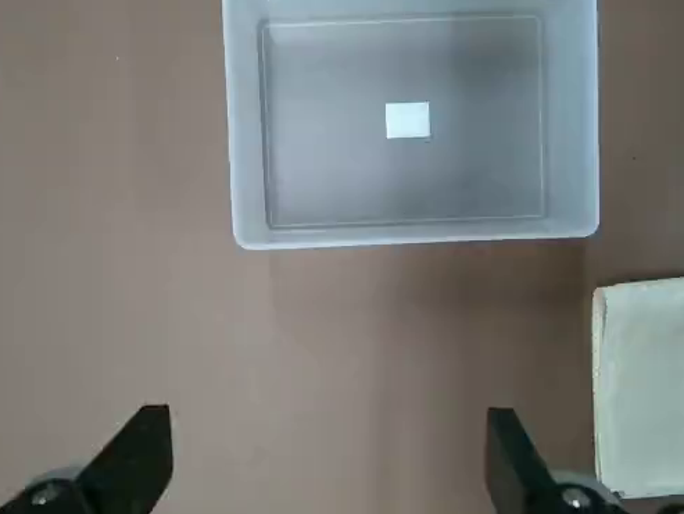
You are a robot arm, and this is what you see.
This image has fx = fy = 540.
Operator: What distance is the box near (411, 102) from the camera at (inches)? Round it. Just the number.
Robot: 22
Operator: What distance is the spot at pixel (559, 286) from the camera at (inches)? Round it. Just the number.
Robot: 22
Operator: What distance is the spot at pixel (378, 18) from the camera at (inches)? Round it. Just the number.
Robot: 21
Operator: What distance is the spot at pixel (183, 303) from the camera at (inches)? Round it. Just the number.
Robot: 23
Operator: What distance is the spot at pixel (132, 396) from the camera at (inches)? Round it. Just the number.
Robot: 23
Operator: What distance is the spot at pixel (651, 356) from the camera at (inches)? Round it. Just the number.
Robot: 22
